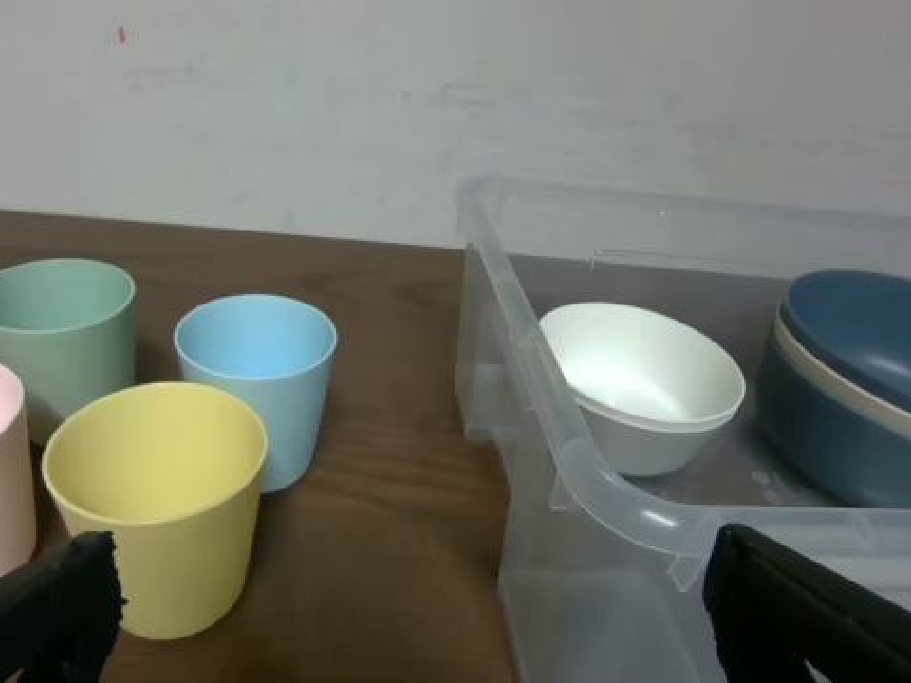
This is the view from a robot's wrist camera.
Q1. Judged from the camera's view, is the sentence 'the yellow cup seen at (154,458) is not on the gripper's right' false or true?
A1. true

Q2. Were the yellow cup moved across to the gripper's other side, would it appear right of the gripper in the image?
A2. yes

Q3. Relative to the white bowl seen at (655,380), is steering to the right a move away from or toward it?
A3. toward

